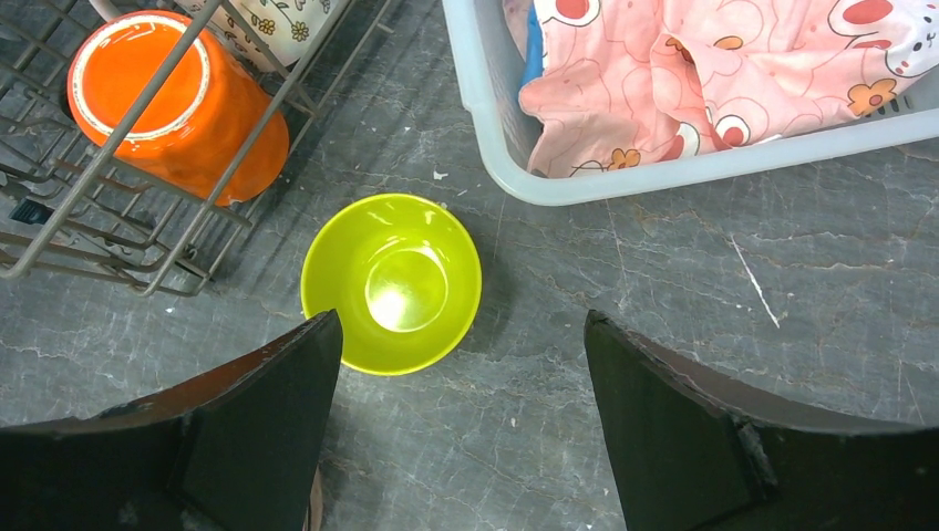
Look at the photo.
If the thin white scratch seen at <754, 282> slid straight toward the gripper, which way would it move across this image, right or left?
left

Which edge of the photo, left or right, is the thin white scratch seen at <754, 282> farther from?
left

